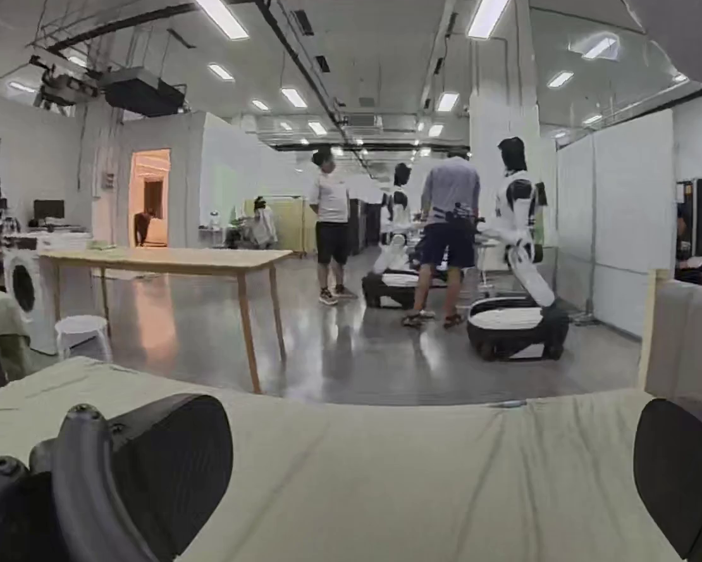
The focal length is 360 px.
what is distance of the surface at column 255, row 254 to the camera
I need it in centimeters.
230cm
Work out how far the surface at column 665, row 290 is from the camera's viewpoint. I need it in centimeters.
72cm
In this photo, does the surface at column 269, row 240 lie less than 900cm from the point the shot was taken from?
Yes
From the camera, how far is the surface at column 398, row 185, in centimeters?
375cm
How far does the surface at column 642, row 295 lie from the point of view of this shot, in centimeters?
207cm
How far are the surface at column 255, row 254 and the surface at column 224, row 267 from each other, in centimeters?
51cm
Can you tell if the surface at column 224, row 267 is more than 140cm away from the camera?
Yes
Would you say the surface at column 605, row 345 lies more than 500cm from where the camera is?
No
